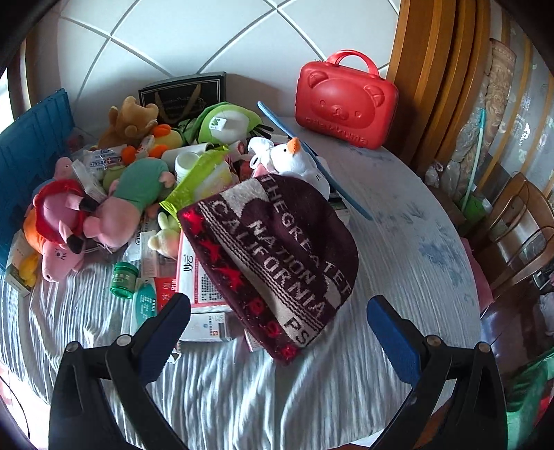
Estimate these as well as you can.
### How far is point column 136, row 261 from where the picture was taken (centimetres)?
approximately 28.7 centimetres

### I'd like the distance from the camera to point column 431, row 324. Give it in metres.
approximately 0.253 metres

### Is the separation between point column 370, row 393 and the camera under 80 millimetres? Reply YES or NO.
NO

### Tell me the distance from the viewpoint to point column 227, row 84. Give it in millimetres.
approximately 606 millimetres

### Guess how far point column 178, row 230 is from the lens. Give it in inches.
approximately 11.6 inches

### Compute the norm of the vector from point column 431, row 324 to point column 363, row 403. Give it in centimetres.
approximately 17.1 centimetres

